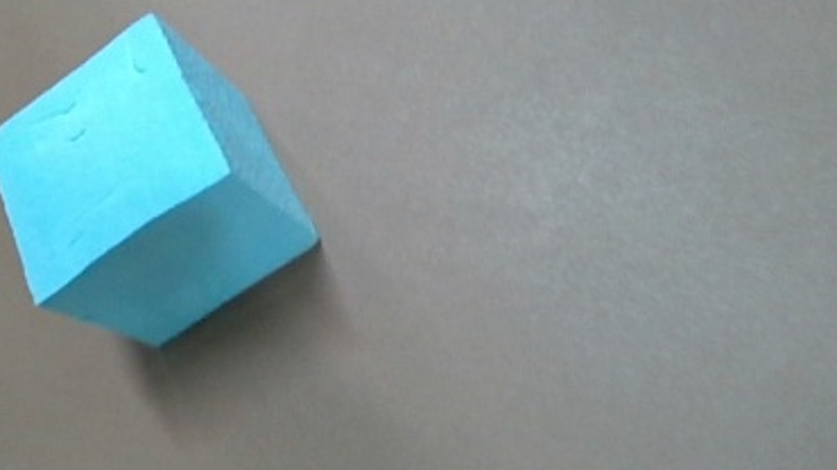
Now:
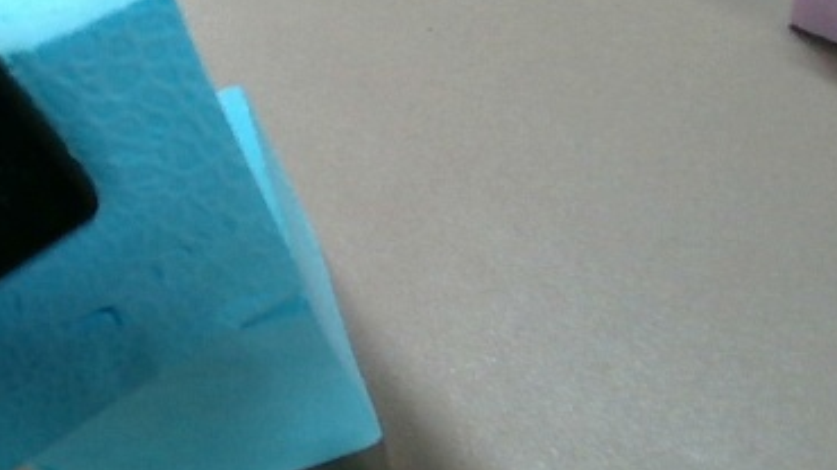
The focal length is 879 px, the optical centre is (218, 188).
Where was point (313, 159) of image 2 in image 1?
[233, 36]
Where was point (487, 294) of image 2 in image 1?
[378, 116]
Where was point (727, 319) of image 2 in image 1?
[545, 97]
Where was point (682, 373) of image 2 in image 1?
[517, 144]
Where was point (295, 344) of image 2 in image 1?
[231, 195]
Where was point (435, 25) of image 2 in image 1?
out of view
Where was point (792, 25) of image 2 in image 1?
out of view
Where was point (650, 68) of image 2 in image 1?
out of view
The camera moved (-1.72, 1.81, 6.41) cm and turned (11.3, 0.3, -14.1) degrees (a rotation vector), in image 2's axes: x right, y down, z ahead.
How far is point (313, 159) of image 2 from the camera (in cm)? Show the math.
Match in image 1: (233, 36)
Lens distortion: small
With the camera's turn undone = (233, 36) rotated by (-11.3, -0.3, 14.1) degrees = (243, 217)
Parallax in x = 243 − 313 = -70 px
Pixels from centre = 243 − 218 = 25 px
Depth = (focal length × move right − pixels from centre × move ahead) / parallax = (879 × (-1.72) − 25 × 6.41) / (-70) = (-1511.88 − 160.25) / (-70) = -1672.13 / (-70) = 23.9 cm
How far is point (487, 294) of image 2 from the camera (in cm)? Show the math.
Match in image 1: (378, 116)
Lens distortion: small
With the camera's turn undone = (378, 116) rotated by (-11.3, -0.3, 14.1) degrees = (366, 329)
Parallax in x = 366 − 487 = -121 px
Pixels from centre = 366 − 218 = 148 px
Depth = (focal length × move right − pixels from centre × move ahead) / parallax = (879 × (-1.72) − 148 × 6.41) / (-121) = (-1511.88 − 948.68) / (-121) = -2460.56 / (-121) = 20.3 cm
